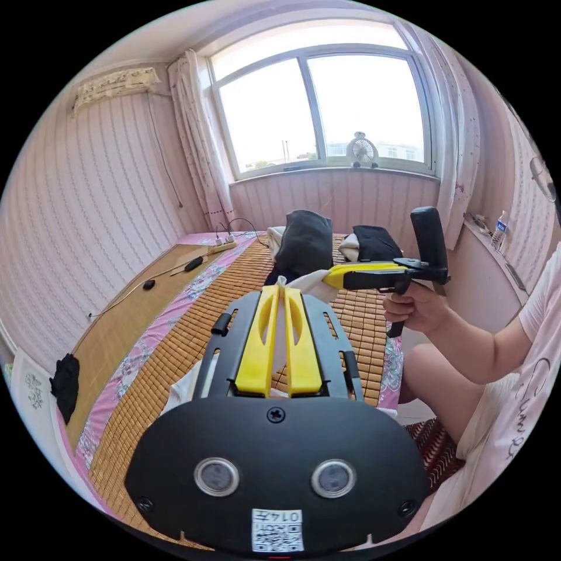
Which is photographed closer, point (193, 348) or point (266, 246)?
point (193, 348)

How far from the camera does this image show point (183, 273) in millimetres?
923

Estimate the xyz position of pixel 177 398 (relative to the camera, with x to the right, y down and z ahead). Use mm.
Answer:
(-324, 343, 367)

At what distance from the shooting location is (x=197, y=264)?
957mm

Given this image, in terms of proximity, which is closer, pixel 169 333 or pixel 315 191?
pixel 169 333

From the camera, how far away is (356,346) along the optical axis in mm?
422

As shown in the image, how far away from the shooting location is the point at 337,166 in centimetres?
113.1

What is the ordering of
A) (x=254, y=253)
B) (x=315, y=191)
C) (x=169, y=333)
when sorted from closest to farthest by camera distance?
(x=169, y=333), (x=254, y=253), (x=315, y=191)

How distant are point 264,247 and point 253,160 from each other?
112.8cm

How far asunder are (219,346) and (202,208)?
6.622ft

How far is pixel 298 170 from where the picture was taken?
45.92 inches

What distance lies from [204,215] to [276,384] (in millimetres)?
1941

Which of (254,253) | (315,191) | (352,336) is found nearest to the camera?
(352,336)

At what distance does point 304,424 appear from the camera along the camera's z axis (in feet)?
0.138

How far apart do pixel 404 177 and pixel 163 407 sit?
1.812 m

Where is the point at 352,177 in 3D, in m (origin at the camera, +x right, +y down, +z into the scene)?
(0.528, -0.838, 1.039)

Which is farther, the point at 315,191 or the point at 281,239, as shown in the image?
the point at 315,191

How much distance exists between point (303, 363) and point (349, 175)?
1.405 m

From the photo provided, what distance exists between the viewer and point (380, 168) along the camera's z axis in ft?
2.995

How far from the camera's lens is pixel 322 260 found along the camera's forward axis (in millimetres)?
608

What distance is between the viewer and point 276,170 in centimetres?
134.2

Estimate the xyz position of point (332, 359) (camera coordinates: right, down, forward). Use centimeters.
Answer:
(2.3, 3.4, 7.0)

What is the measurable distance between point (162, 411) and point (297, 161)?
183.4 cm
